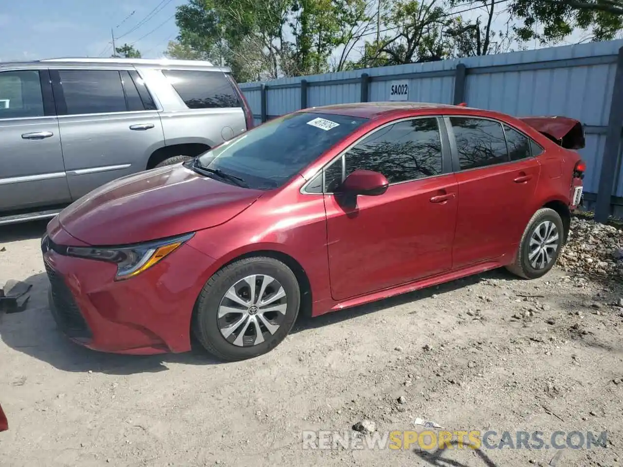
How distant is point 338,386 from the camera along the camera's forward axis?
3.22m

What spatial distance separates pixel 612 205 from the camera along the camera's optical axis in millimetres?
7051

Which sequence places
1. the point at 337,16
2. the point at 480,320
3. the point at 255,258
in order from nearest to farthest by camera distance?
the point at 255,258
the point at 480,320
the point at 337,16

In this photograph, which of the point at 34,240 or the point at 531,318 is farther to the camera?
the point at 34,240

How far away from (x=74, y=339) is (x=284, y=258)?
1.39 meters

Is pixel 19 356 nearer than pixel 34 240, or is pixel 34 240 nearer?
pixel 19 356

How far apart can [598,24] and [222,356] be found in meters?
20.5

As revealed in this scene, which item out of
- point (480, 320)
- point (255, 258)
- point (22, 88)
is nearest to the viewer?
point (255, 258)

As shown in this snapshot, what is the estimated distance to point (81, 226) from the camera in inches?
133

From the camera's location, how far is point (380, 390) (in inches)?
126

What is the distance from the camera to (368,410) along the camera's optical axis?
2.99m

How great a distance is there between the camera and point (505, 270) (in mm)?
5246

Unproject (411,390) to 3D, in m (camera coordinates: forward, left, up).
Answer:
(3.21, -0.61, -0.95)

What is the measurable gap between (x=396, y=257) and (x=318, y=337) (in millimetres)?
829

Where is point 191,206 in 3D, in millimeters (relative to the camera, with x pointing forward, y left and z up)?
(3346, 762, 168)

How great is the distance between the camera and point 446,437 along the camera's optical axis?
2783 millimetres

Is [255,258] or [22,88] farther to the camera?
[22,88]

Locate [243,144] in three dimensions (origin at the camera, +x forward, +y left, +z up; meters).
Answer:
(4.45, 0.57, 0.75)

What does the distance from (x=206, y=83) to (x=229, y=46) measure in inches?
1041

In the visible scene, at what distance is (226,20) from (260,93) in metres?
15.7

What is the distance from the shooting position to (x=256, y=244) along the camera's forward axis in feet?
10.7

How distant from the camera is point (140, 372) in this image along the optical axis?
10.9 ft

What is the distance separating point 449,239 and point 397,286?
1.92 feet
